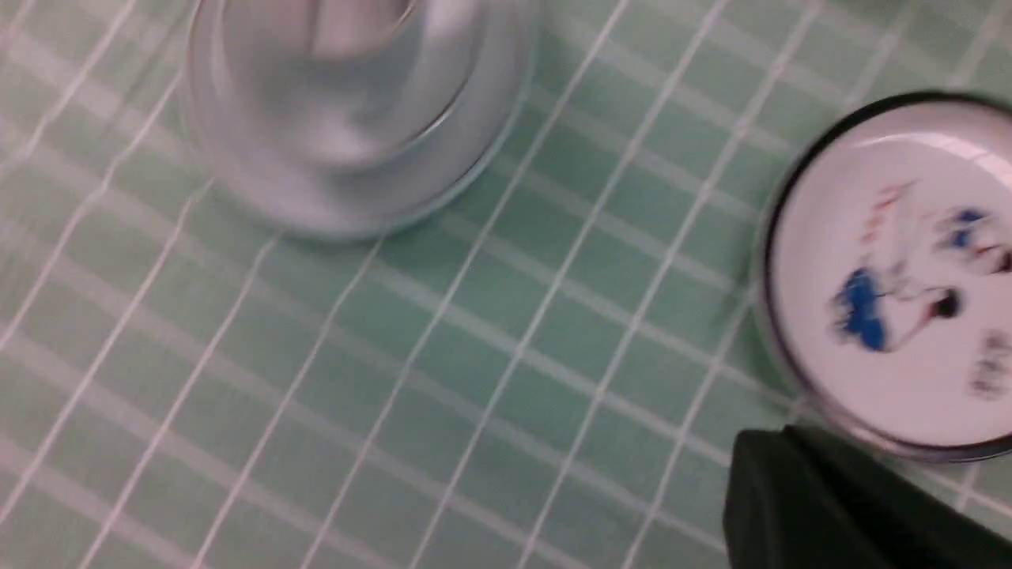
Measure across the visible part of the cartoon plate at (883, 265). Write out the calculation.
Actual size ≈ 18.0 cm
Opposite edges: (884, 99), (884, 449)
Size in the image = 449 - 99 = 350 px
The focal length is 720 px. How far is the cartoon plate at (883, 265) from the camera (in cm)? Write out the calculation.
Depth = focal length · actual size / size in the image = 720 · 18.0 / 350 = 37.0 cm
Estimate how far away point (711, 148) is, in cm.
39.6
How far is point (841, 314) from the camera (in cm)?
37.7
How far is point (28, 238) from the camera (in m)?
0.38
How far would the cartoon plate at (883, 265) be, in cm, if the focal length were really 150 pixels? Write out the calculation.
Depth = focal length · actual size / size in the image = 150 · 18.0 / 350 = 7.7 cm
